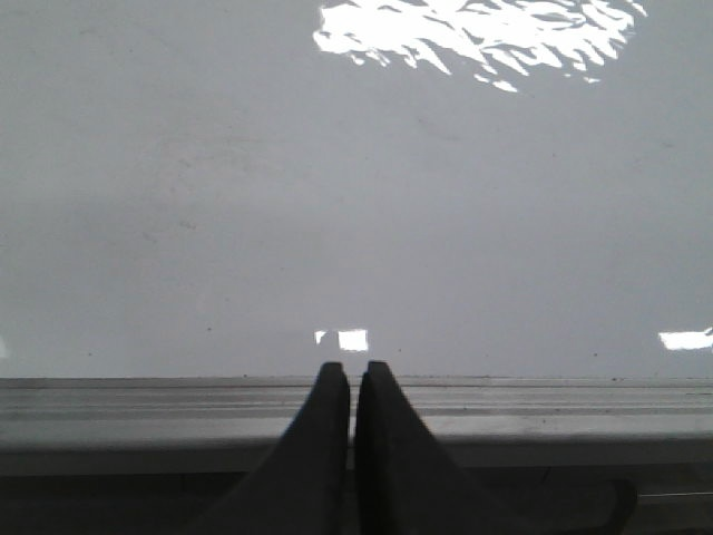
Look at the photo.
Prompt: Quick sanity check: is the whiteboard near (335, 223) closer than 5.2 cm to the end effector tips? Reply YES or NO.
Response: NO

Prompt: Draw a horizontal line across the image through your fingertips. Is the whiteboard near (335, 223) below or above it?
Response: above

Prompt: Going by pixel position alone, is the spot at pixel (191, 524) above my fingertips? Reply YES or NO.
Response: NO

